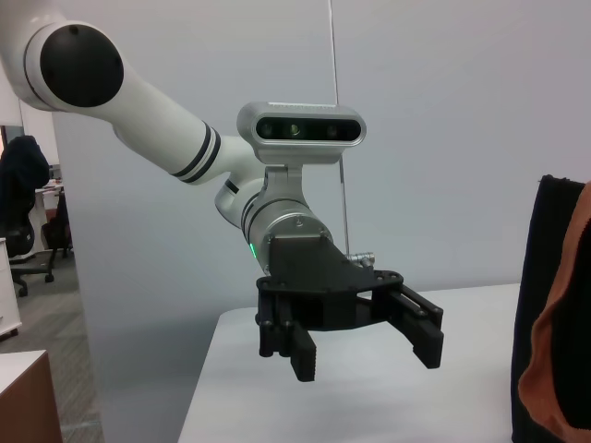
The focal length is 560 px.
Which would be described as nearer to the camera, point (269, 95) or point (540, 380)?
point (540, 380)

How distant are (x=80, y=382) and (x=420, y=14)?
1901mm

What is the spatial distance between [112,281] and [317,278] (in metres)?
0.556

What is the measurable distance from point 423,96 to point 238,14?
0.276m

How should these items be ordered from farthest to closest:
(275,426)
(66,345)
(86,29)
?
(66,345)
(275,426)
(86,29)

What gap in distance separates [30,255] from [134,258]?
12.177ft

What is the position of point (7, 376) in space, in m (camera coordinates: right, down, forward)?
(-0.551, 0.287, 1.057)

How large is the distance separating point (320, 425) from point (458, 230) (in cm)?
43.8

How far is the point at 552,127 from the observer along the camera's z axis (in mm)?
794

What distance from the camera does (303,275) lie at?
1.169 ft

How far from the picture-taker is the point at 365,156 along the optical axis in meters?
0.795

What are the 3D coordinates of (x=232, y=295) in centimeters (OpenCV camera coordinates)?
(-10.3, 10.8, 83.0)

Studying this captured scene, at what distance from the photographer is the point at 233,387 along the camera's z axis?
21.74 inches

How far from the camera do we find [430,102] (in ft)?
2.570

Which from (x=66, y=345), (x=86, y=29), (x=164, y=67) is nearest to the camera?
(x=86, y=29)

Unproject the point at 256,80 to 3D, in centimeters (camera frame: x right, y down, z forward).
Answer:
(-6.3, -19.6, 77.2)

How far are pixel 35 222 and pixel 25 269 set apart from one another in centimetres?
44.2

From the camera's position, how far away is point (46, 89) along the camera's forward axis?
406 millimetres

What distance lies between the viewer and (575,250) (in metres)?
0.326

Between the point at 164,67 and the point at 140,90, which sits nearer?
the point at 140,90

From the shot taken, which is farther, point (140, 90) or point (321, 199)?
point (321, 199)

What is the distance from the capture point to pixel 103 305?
2.728ft

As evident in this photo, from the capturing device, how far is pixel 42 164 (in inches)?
123.00
